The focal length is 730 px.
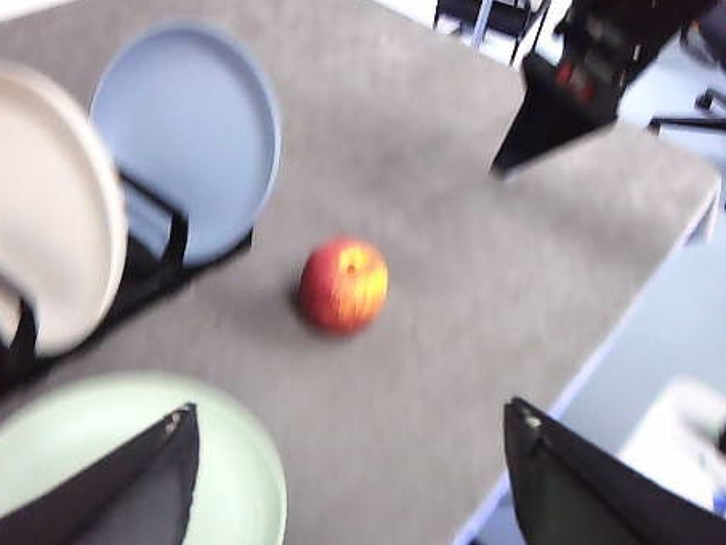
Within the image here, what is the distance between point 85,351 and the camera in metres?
0.554

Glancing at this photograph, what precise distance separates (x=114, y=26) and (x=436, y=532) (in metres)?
0.725

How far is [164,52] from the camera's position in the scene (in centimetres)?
60.7

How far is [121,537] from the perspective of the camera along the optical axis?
9.6 centimetres

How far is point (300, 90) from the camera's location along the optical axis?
0.868m

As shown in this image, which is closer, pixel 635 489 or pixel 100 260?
pixel 635 489

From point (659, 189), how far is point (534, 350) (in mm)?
323

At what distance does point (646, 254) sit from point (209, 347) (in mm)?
455

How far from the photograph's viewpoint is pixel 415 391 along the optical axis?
58.1 centimetres

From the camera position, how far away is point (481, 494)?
1.728 feet

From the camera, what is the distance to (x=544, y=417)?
121 millimetres

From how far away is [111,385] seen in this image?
0.509 meters

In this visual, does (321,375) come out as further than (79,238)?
Yes

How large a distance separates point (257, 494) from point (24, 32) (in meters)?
0.662

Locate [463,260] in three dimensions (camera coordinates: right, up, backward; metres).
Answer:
(0.097, 0.012, -0.701)

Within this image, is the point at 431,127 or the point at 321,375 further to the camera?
the point at 431,127

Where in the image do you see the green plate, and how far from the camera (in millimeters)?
(231, 488), 484 millimeters

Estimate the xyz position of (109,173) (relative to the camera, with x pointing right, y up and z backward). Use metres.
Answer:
(-0.160, 0.062, -0.460)
